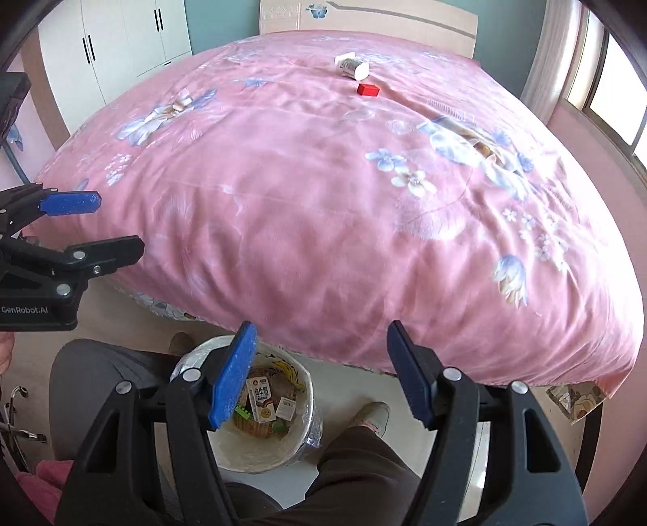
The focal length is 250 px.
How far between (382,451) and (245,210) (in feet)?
1.326

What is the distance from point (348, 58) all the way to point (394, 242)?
519 mm

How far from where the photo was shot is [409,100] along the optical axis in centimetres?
38.8

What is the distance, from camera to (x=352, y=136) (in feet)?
0.913

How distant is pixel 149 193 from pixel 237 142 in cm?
12.7

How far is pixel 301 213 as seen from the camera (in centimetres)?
21.7

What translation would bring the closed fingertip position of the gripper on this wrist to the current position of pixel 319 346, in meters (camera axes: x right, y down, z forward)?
(-0.002, 0.052, 0.132)

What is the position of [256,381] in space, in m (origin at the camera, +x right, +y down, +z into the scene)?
(-0.160, 0.291, 0.557)

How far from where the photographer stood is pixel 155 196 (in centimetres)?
23.7

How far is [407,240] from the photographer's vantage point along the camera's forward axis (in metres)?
0.204

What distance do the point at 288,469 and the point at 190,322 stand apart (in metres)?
0.531

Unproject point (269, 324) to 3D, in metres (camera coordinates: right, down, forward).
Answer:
(-0.055, 0.064, 0.254)

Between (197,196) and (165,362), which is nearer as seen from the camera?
(197,196)

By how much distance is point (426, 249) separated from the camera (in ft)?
0.660

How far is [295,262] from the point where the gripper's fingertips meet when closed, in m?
0.097

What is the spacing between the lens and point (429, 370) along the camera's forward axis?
0.076 m

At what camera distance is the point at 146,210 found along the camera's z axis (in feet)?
0.776

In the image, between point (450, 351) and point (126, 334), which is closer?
point (450, 351)

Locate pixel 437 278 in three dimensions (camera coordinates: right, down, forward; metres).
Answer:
(0.100, 0.012, 0.195)

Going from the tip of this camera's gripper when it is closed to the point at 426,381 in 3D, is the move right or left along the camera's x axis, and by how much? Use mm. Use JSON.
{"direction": "right", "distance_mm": 34}

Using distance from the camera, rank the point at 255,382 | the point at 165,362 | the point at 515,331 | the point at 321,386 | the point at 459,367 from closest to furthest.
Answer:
the point at 515,331, the point at 459,367, the point at 165,362, the point at 255,382, the point at 321,386

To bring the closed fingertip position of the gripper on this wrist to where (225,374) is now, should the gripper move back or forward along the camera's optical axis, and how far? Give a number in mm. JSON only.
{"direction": "back", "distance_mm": 53}

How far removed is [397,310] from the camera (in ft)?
0.665

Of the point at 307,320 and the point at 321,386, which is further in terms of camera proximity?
the point at 321,386

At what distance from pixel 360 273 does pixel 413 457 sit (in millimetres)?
654

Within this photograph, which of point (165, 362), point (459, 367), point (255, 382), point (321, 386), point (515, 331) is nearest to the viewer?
point (515, 331)
